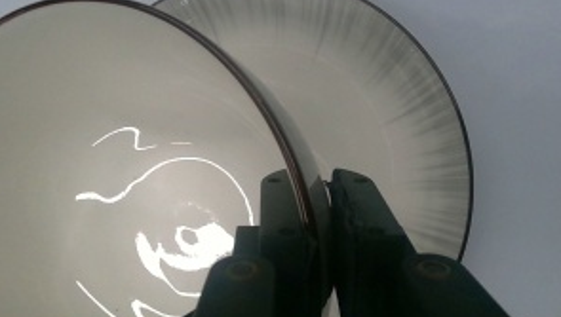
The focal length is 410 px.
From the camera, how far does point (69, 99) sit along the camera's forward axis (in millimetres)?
143

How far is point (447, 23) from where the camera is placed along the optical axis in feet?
0.64

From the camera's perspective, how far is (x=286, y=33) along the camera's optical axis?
19.1cm

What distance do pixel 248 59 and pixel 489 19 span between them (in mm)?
113

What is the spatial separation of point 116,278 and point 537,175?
0.619ft

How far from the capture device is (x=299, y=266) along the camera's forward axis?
0.245 ft

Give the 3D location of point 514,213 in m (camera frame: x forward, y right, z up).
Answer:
(0.186, 0.106, -0.025)

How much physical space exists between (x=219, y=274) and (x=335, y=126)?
0.440 feet

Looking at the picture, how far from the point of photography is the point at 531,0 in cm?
18.9

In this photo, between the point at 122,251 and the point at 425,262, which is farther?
the point at 122,251

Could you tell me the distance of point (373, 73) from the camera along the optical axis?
18.3 cm

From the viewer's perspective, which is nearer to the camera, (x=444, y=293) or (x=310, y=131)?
(x=444, y=293)

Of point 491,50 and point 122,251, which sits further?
point 491,50

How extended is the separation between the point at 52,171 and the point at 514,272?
0.665 ft

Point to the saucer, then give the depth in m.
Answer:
[390,128], 0.185 m

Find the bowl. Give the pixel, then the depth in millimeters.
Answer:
(84, 205), 169 millimeters

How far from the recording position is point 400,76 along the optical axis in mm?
178

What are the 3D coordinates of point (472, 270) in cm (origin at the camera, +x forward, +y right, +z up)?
(18.7, 8.8, -5.2)

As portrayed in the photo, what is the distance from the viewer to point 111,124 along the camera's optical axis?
0.16 metres
